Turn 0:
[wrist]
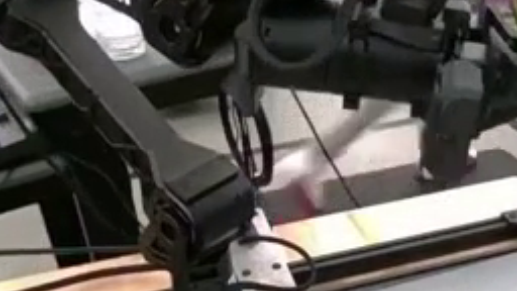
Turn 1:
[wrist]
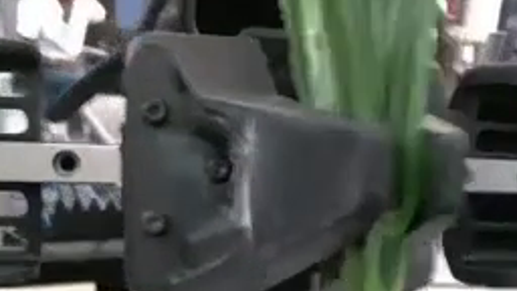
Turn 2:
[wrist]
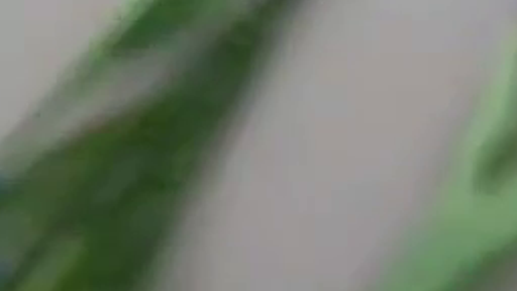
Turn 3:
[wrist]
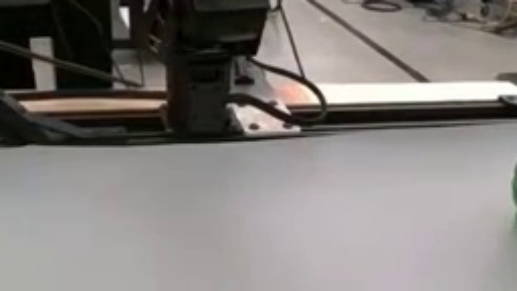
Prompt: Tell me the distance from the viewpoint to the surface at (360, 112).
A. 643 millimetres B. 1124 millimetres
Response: A.

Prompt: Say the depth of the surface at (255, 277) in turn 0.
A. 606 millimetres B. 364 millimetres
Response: A.

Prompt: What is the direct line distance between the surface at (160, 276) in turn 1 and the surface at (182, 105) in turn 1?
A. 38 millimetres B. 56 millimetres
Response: A.

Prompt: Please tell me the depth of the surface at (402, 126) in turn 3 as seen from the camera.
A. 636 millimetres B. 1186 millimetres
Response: A.

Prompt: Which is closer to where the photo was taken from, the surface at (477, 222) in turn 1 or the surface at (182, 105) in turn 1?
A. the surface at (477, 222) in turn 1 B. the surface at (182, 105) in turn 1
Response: B.

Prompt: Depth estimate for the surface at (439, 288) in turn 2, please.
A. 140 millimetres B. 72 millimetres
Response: A.

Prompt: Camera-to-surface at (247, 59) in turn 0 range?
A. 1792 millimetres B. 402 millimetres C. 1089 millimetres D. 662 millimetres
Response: B.

